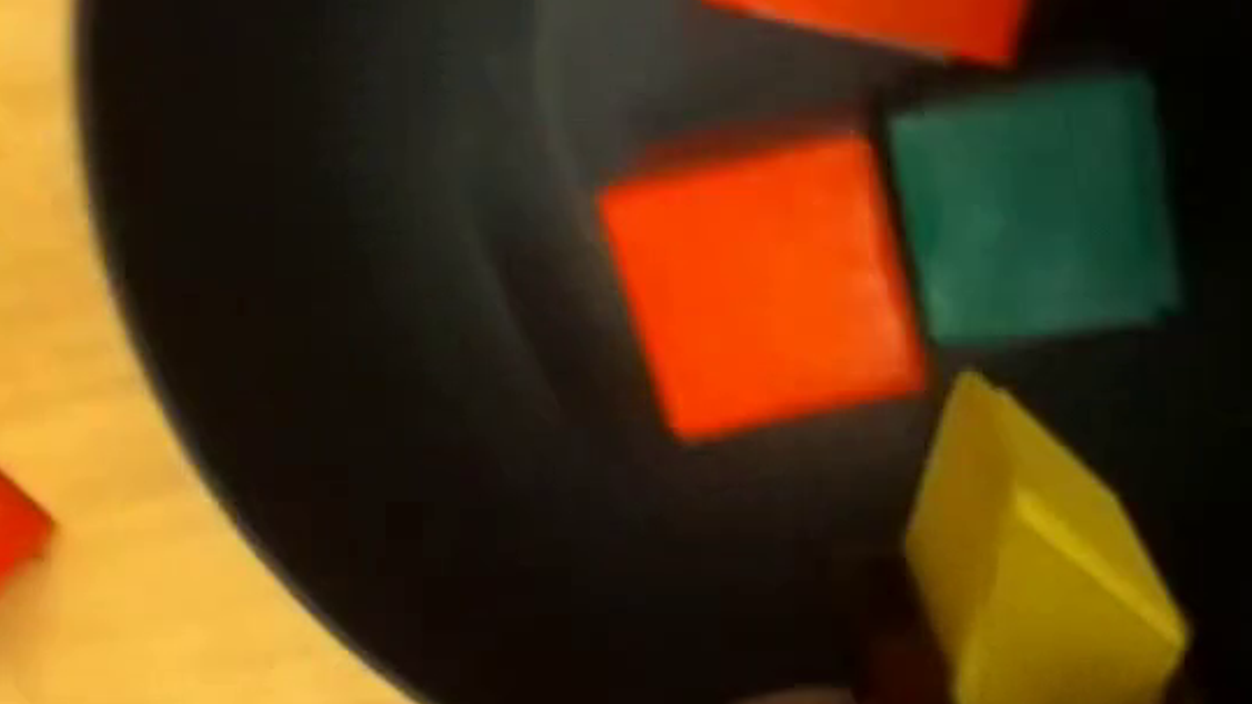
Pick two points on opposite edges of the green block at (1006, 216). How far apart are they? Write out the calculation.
Real size ≈ 3.5 cm
Endpoints: (899, 233), (1167, 191)
Apparent size = √((1167 - 899)² + (233 - 191)²) = 271 px
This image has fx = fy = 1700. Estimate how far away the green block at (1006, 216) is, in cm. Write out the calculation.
Distance from the camera = focal length · real size / apparent size = 1700 · 3.5 / 271 = 22.0 cm
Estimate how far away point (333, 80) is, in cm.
22.9
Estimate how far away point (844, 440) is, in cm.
26.5
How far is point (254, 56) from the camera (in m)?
0.215
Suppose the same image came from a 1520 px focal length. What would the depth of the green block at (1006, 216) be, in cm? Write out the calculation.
Distance from the camera = focal length · real size / apparent size = 1520 · 3.5 / 271 = 19.6 cm
